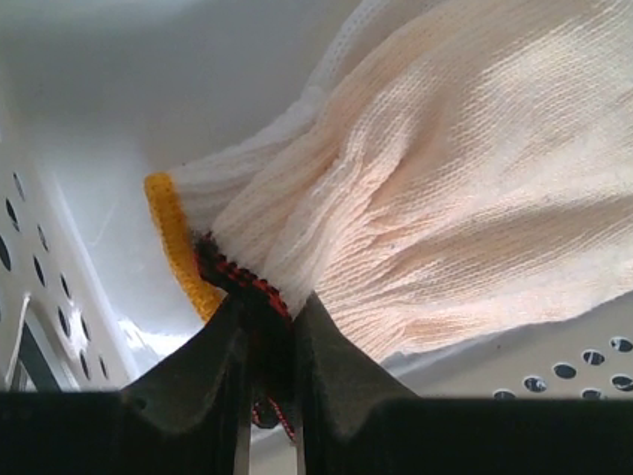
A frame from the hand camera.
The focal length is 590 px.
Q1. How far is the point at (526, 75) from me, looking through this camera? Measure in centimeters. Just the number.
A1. 14.1

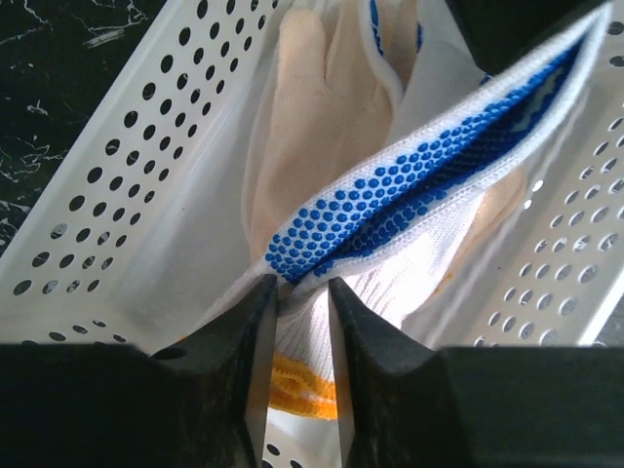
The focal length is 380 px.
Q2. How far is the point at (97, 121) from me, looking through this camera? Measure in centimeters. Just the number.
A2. 15.4

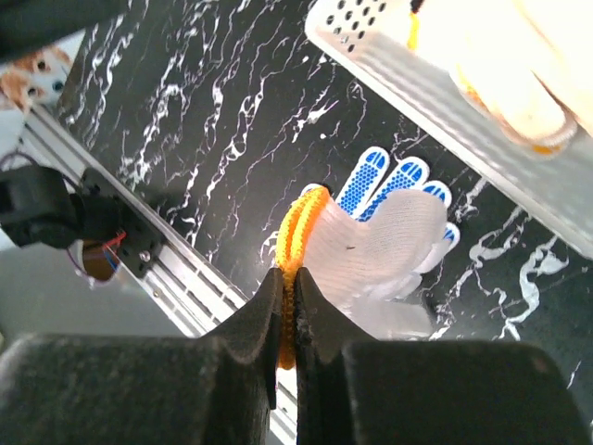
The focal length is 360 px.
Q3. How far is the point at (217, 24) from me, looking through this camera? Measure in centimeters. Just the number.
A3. 45.5

